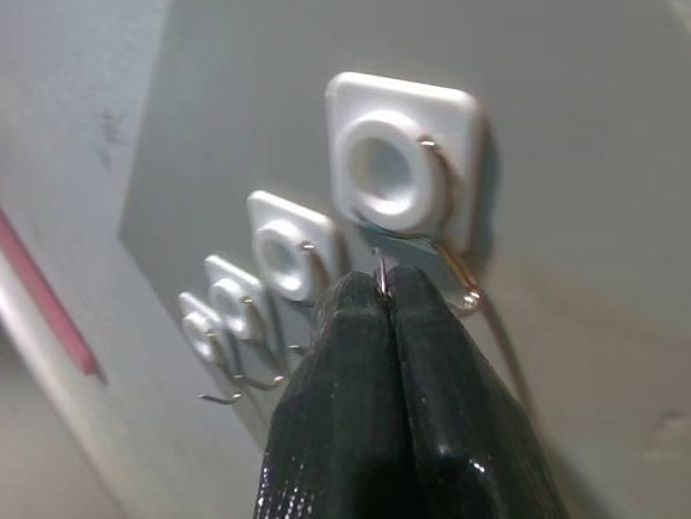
1. Which one is less deep in the scene, the surface at 37,113 or the surface at 335,401?
surface at 335,401
2. Given the surface at 631,306 and the surface at 374,152, return the one closer to the camera.
surface at 631,306
3. What depth would a depth sensor at the camera report for the surface at 649,23 in cm? Just the number.
8.0
4. i need the depth for the surface at 280,321
[cm] Just the number.
21.6
5. Depth reading at the surface at 611,379 in cm? Just the number.
11.2
